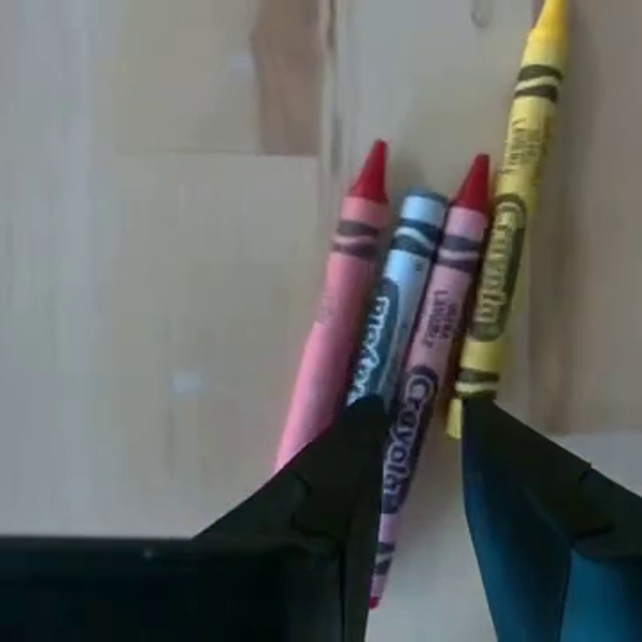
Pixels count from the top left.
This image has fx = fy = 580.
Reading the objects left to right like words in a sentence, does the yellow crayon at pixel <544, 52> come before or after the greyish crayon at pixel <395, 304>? after
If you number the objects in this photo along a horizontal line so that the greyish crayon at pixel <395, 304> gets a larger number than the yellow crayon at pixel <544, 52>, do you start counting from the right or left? right
